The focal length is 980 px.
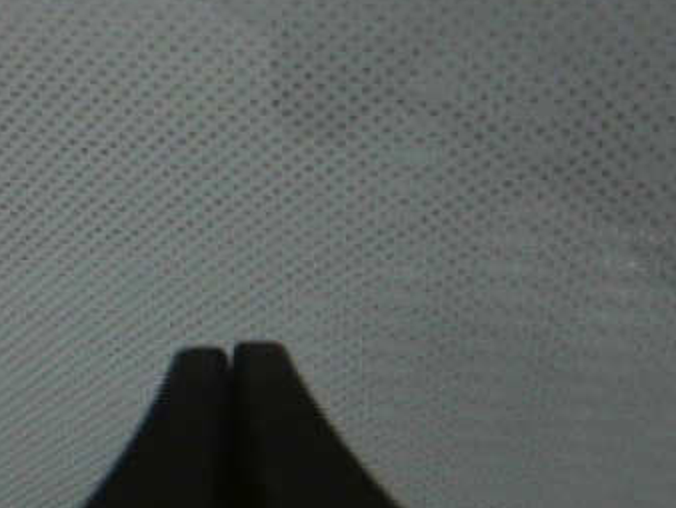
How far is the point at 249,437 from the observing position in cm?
9.6

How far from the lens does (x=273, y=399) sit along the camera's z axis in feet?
0.34

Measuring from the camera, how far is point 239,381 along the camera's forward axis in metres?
0.11

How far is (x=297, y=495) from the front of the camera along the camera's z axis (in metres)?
0.09

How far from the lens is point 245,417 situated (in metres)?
0.10
